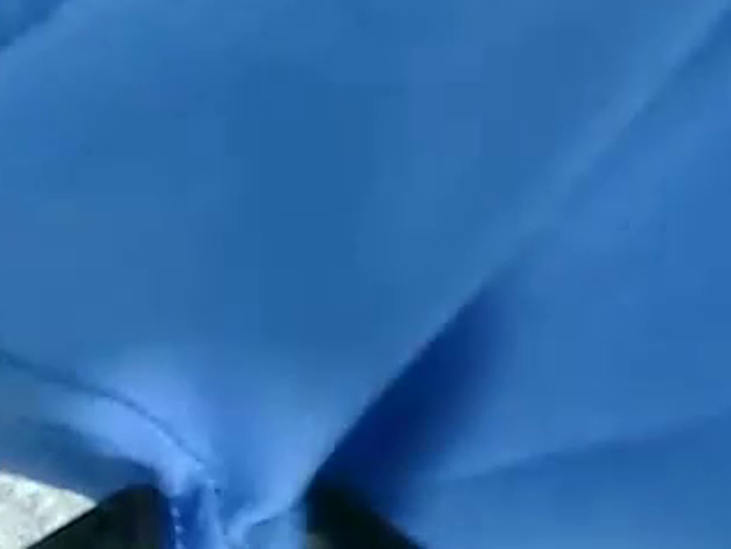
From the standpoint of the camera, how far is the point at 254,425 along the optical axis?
0.360ft

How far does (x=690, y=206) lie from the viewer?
117 mm

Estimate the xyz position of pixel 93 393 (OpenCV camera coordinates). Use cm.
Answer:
(-2.7, 1.2, 10.2)

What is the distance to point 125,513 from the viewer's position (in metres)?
0.12

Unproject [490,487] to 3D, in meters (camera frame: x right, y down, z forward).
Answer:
(0.016, 0.028, 0.137)

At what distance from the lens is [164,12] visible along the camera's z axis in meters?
0.08

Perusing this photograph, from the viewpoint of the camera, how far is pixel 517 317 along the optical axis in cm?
12.2

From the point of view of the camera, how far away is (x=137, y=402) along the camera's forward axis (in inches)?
4.13

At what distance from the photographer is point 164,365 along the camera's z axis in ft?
0.34

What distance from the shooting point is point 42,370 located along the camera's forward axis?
9.8 cm

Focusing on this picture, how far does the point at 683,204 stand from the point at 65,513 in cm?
8.5

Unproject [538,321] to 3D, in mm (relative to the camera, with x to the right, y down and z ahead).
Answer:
(20, 6, 123)

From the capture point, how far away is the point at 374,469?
0.13 meters
